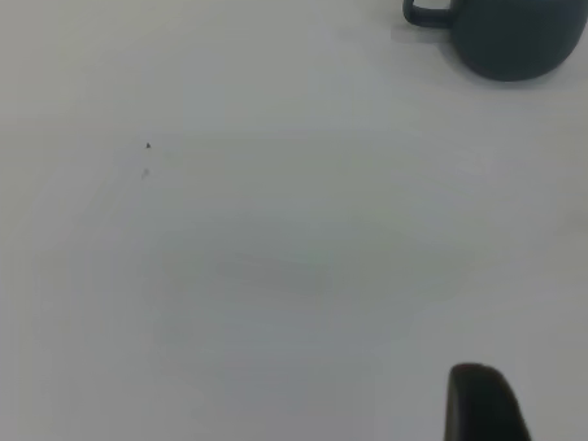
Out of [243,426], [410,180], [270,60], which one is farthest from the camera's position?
[270,60]

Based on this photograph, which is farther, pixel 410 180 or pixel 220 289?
pixel 410 180

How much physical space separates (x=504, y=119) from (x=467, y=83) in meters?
0.039

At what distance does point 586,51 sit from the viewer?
58.5 cm

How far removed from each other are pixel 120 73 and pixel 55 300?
0.178 metres

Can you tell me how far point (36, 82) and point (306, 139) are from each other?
20.0 cm

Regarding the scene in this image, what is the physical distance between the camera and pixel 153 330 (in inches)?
19.42

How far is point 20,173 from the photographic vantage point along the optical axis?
548 mm

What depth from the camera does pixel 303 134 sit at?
55.7 cm

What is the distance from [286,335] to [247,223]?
0.270 feet

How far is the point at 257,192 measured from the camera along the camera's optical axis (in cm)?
53.7

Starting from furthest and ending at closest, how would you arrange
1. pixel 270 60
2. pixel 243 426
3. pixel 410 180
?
pixel 270 60, pixel 410 180, pixel 243 426

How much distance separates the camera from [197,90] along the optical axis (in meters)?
0.577

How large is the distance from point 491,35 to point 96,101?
0.279 meters

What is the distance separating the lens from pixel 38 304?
1.651 ft

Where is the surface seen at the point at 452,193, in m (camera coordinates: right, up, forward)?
(0.107, 0.018, 0.532)

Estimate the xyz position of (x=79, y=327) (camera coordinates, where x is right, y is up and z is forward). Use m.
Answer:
(-0.132, -0.066, 0.495)

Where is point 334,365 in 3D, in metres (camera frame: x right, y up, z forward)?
(0.024, -0.088, 0.480)

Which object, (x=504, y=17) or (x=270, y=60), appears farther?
(x=270, y=60)

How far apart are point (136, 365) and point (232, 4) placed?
288mm

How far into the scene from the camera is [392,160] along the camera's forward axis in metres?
0.546

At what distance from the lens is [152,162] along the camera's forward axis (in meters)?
0.550
